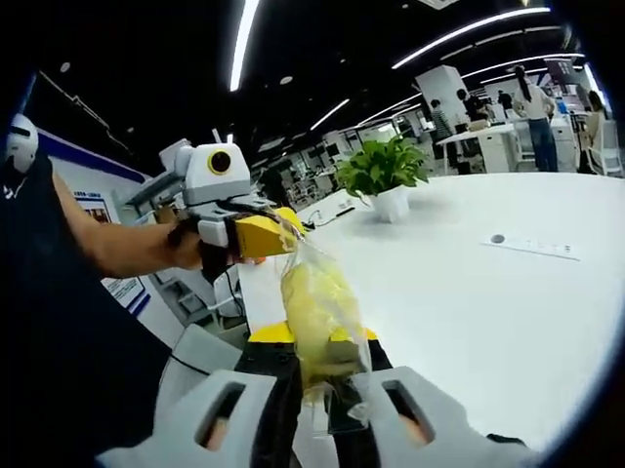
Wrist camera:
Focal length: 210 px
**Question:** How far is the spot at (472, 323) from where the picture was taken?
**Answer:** 237 mm

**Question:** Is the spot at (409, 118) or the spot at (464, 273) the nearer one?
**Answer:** the spot at (464, 273)

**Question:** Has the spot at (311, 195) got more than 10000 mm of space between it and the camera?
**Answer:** nope

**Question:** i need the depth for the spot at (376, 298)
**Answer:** 427 mm

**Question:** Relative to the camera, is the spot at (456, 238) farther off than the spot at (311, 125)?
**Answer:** nope

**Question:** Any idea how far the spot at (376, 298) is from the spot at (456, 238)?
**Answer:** 283 mm

